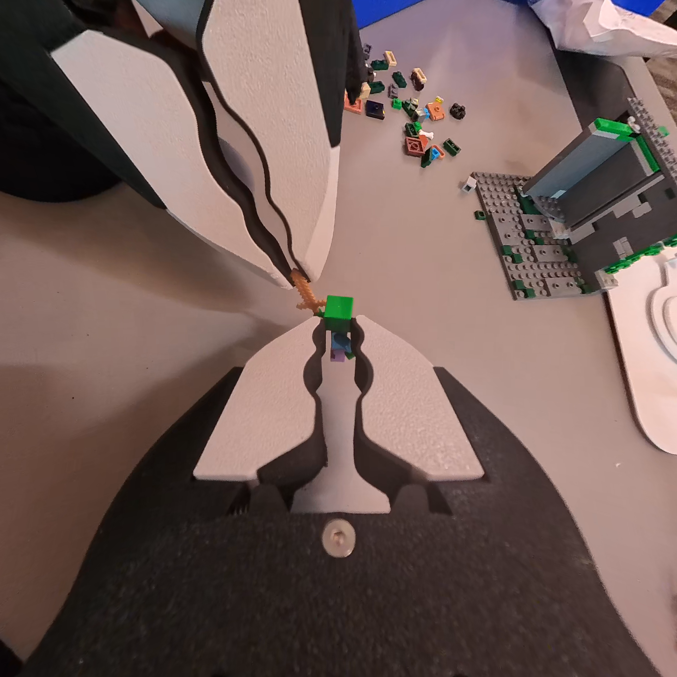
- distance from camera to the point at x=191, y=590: 4.3 cm
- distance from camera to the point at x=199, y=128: 8.5 cm
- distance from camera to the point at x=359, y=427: 7.5 cm
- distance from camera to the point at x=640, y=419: 22.4 cm
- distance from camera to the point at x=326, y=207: 10.2 cm
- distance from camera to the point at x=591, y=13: 29.3 cm
